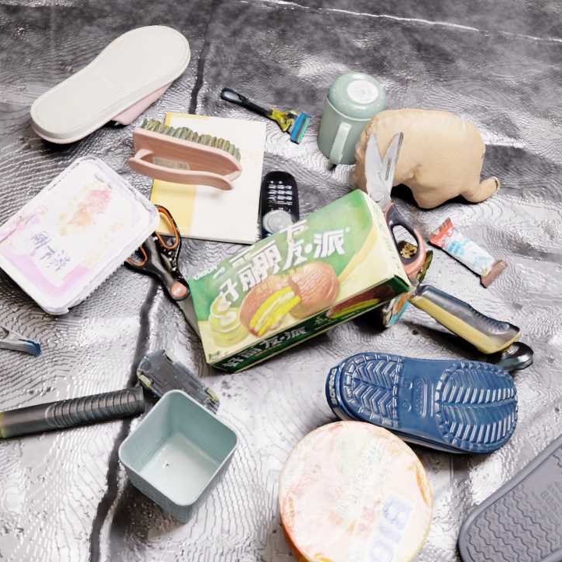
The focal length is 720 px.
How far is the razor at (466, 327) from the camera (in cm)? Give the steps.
Opposite edges: (408, 298), (532, 358)
Real span across the line of sight ≈ 16.8 cm
Span in the image = √((532 - 408)² + (358 - 298)²) = 138 px
Distance from the camera = focal length × real span / span in the image = 720 × 16.8 / 138 = 87.7 cm
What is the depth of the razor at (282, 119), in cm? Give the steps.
Opposite edges: (220, 92), (306, 130)
Real span across the line of sight ≈ 13.6 cm
Span in the image = √((306 - 220)² + (130 - 92)²) = 94 px
Distance from the camera = focal length × real span / span in the image = 720 × 13.6 / 94 = 104.2 cm
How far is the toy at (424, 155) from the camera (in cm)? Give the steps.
Opposite edges: (355, 181), (499, 181)
Real span across the line of sight ≈ 19.3 cm
Span in the image = 499 - 355 = 144 px
Distance from the camera = focal length × real span / span in the image = 720 × 19.3 / 144 = 96.5 cm
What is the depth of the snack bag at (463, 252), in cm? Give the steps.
Opposite edges: (437, 227), (497, 276)
Real span across the line of sight ≈ 10.4 cm
Span in the image = √((497 - 437)² + (276 - 227)²) = 77 px
Distance from the camera = focal length × real span / span in the image = 720 × 10.4 / 77 = 97.2 cm
